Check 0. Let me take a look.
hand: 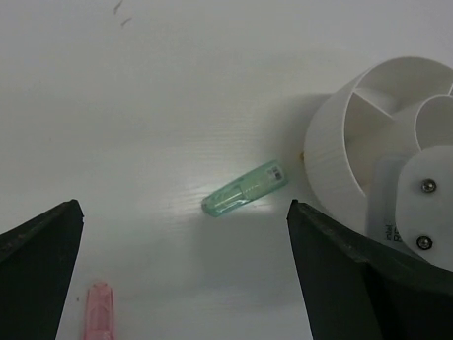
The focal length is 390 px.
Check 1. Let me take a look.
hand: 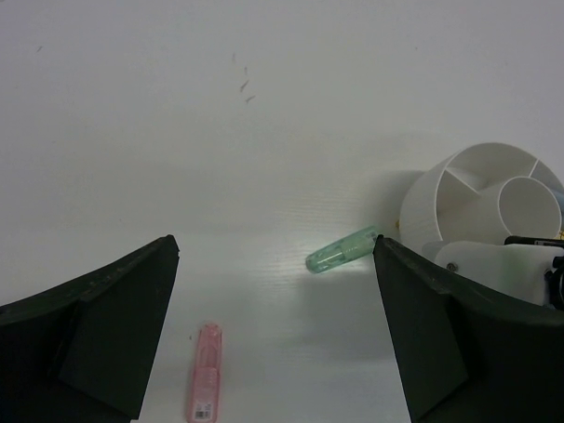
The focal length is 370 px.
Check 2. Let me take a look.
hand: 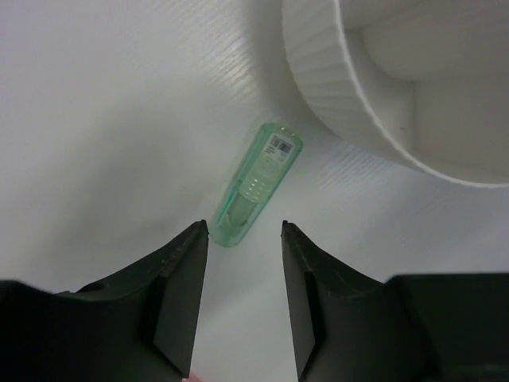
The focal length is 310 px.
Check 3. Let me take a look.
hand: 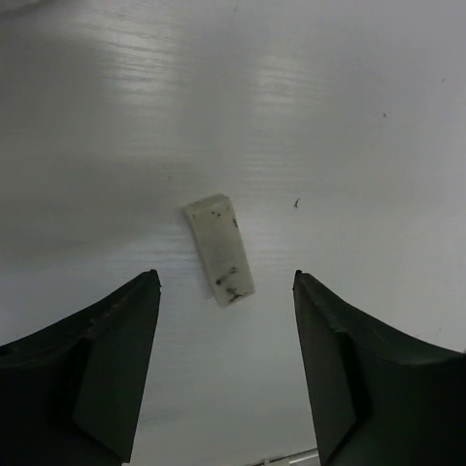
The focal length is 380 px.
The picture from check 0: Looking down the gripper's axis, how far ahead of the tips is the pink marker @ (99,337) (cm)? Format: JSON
{"estimate_cm": 1.3}
